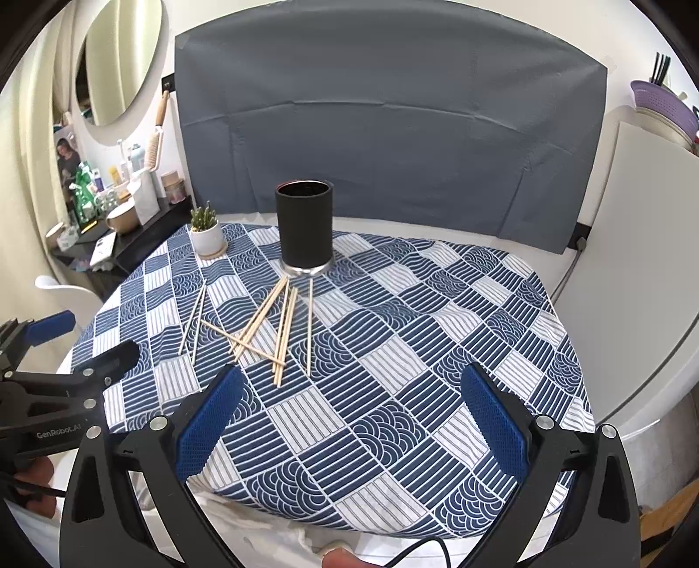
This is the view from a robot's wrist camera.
Prompt: In the actual world, the spot at (460,88) is how far from the spot at (292,323) in m? Leave out the unit.
Response: 0.605

Prompt: Report the depth value at the spot at (460,88). (Unit: m) Leave out the unit.
Response: 0.432

Prompt: Find the depth of the spot at (420,301). (Unit: m) Leave out the unit.
Response: 0.476

